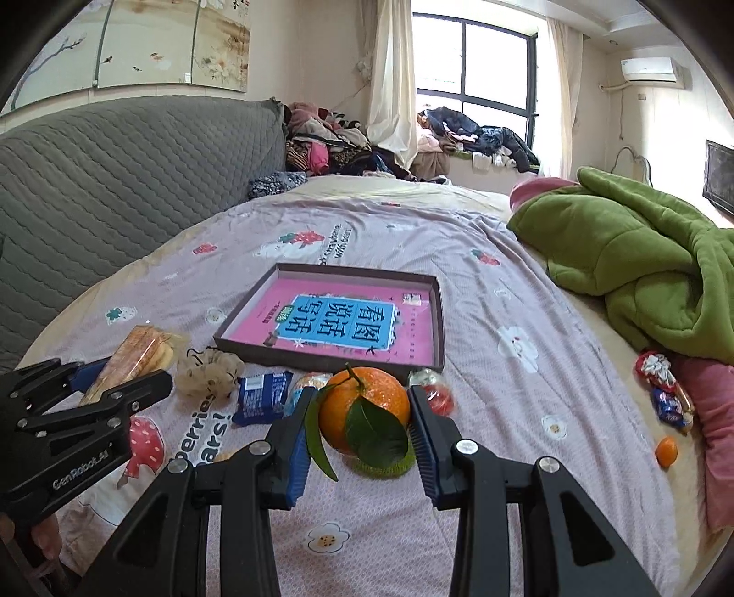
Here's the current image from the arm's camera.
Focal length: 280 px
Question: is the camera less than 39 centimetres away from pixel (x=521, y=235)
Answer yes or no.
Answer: no

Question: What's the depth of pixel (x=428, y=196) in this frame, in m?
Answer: I'd say 1.187 metres.

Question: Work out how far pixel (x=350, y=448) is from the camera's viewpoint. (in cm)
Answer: Approximately 9.3 centimetres.

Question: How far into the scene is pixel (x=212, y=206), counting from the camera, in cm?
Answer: 99.6 centimetres, roughly.

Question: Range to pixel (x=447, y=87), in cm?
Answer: It's 233.1 centimetres away.

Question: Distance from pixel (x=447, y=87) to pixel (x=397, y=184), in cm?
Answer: They're about 232.3 centimetres apart.

